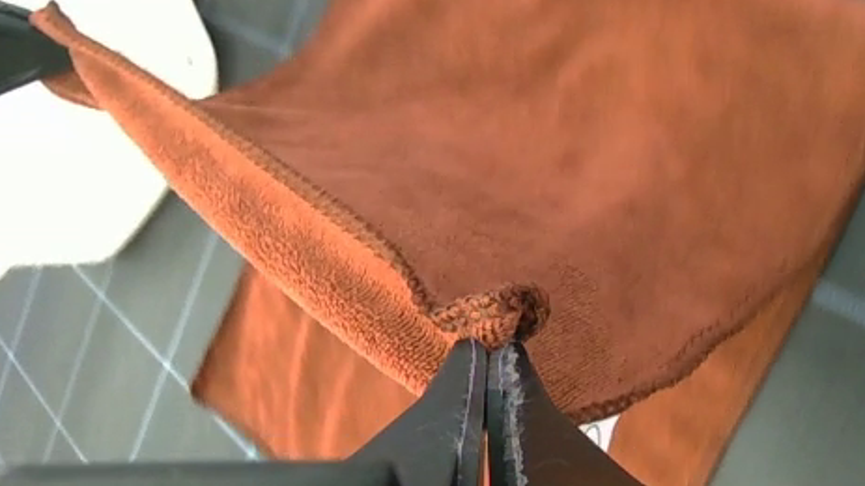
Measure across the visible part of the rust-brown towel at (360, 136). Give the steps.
Real size ≈ 31.0 cm
Edges: (53, 84), (843, 219)
Size in the image = √((843 - 53)² + (219 - 84)²) = 801 px
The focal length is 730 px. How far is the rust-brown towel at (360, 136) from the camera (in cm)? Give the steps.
Distance = focal length × real size / size in the image = 730 × 31.0 / 801 = 28.3 cm
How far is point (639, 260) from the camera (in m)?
0.260
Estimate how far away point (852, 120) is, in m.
0.248
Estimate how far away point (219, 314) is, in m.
0.446
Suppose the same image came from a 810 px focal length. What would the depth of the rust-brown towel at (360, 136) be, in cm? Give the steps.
Distance = focal length × real size / size in the image = 810 × 31.0 / 801 = 31.3 cm
